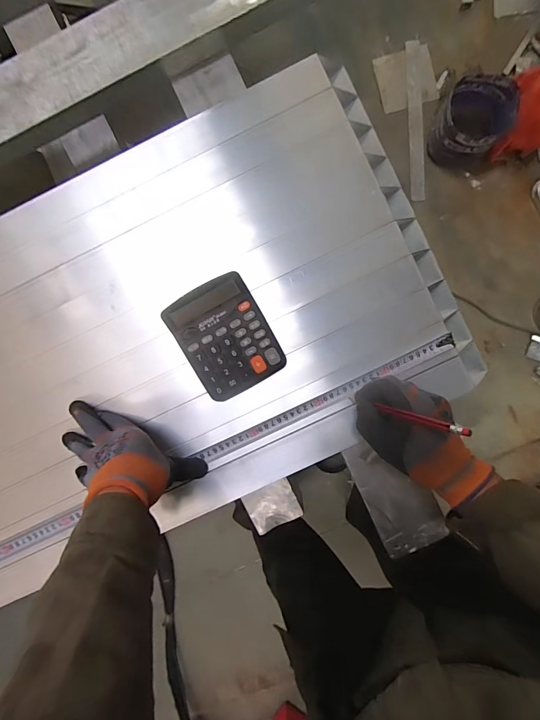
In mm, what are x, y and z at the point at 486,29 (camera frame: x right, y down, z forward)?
(730, -1113, 1184)

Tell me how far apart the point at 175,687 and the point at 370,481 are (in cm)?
131.3

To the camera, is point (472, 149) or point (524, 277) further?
point (524, 277)

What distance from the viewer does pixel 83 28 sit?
492mm

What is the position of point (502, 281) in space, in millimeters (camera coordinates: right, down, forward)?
(807, -271, 1222)

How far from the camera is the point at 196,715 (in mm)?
1248

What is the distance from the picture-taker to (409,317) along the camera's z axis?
1.613 ft

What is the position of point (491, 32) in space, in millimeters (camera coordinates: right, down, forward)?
(747, -1106, 1186)

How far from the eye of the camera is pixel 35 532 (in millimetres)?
501

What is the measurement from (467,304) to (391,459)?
3.358ft

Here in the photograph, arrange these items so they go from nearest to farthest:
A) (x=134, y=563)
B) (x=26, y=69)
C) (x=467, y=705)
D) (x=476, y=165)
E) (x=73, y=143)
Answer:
1. (x=467, y=705)
2. (x=134, y=563)
3. (x=26, y=69)
4. (x=73, y=143)
5. (x=476, y=165)

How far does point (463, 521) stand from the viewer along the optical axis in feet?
1.266

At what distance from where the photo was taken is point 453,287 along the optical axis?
127.1cm

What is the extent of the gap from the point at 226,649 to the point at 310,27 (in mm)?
2231

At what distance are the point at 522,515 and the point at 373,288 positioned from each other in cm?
32.2

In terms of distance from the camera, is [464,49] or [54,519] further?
[464,49]

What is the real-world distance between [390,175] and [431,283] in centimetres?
17.1

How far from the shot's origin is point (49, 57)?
49.1 cm

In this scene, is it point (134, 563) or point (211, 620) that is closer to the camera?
point (134, 563)

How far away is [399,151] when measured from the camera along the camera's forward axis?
1.227m

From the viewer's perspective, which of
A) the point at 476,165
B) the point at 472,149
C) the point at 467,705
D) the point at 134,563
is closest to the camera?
the point at 467,705

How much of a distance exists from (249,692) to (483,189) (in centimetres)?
195.8

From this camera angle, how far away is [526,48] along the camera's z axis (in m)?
1.159
